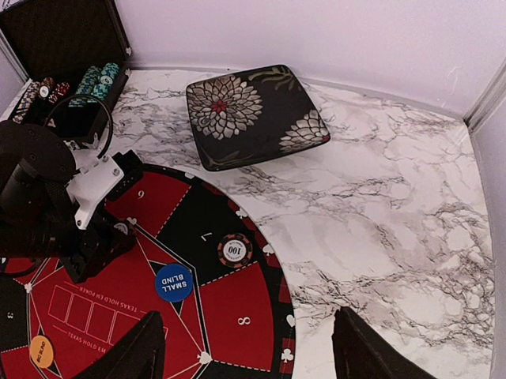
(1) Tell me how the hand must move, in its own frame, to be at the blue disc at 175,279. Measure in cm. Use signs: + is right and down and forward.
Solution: -8.7, 15.1, 17.1
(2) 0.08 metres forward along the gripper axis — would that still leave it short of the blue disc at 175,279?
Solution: yep
